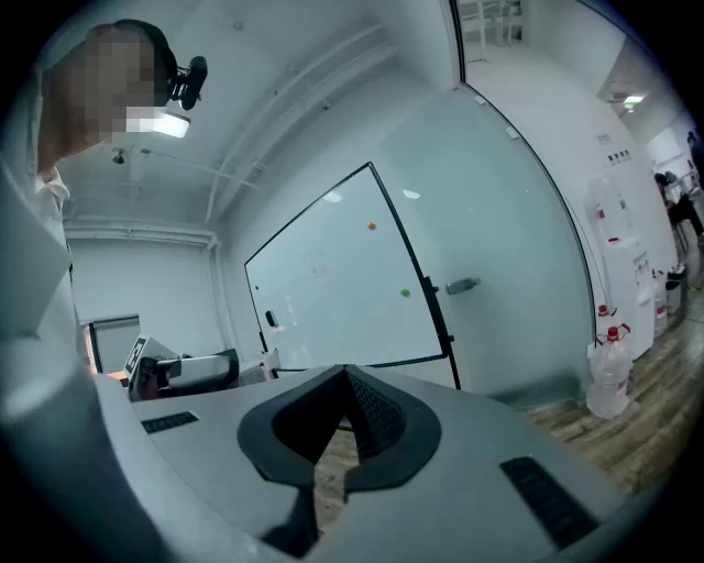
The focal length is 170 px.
### Please report how much more distance separates the camera from point (362,134) than from point (409,265). Report lengths in mm. No need to be exact.
~679 mm.

### Guess how far the door handle at (463,287) is from the lens. Report lengths in mm. No need to be exact.
~965 mm.

### From the camera's viewpoint, is point (462,217) closer in than point (216,177)? Write 1 for yes and 0 for no.
1

### Report the depth value at point (394,361). Report lengths in mm. No need to be exact.
~687 mm.

